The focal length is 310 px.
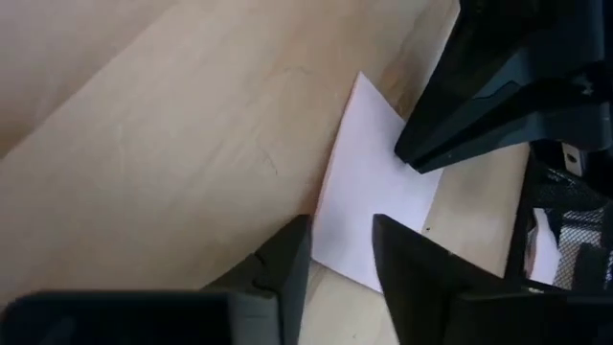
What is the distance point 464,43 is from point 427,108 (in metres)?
0.032

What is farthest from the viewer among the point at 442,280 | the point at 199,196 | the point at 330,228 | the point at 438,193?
the point at 438,193

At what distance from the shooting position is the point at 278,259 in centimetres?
7.3

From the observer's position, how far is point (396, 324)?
85 millimetres

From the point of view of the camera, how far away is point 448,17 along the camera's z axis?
0.166 metres

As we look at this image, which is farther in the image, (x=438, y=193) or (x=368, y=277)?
(x=438, y=193)

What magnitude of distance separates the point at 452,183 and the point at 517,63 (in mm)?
74

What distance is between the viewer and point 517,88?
0.135m

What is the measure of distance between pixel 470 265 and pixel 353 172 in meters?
0.065

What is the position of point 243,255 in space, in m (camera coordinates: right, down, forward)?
(-0.020, 0.026, 0.099)

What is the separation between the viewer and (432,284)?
0.063 meters

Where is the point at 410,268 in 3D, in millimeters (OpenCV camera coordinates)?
(24, 23, 74)

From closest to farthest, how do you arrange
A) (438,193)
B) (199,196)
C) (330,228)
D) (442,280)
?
(442,280)
(199,196)
(330,228)
(438,193)

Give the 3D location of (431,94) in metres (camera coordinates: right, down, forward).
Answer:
(0.052, -0.033, 0.132)

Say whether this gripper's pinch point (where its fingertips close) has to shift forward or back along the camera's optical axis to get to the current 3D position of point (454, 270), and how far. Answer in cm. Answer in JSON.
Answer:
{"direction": "back", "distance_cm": 4.4}

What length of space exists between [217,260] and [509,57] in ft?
0.430

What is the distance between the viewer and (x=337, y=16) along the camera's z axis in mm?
118

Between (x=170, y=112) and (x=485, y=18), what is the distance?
0.129 m

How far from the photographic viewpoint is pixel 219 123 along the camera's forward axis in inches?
3.63

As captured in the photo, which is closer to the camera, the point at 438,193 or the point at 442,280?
the point at 442,280

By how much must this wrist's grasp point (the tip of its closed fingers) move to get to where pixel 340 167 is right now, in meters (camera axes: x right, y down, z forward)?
(0.002, -0.021, 0.013)

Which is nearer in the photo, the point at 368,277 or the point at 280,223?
the point at 280,223

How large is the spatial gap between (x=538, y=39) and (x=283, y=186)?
0.374 ft

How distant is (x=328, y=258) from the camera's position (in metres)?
0.119

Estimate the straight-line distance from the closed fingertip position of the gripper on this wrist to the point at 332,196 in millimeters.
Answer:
15

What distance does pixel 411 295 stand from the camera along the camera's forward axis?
0.243 feet

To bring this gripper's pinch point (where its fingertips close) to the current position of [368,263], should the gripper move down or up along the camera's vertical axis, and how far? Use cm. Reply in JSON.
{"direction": "down", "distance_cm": 2.0}
